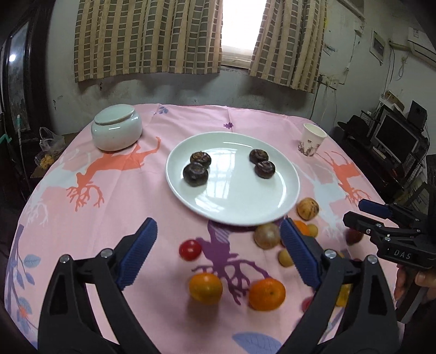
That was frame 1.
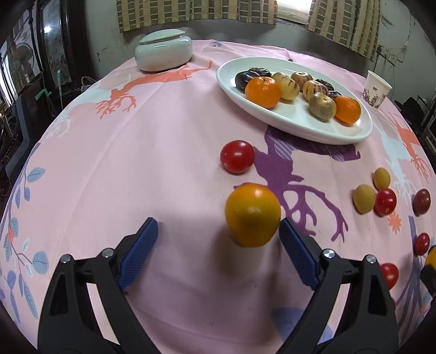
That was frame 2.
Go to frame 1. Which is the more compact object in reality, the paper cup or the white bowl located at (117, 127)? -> The paper cup
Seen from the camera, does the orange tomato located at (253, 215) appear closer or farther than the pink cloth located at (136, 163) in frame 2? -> Closer
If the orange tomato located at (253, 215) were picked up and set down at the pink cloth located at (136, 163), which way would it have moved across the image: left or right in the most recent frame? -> Left
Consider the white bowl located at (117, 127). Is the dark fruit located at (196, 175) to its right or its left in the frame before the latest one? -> Right
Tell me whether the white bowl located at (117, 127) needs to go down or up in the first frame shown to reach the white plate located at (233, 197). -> Down
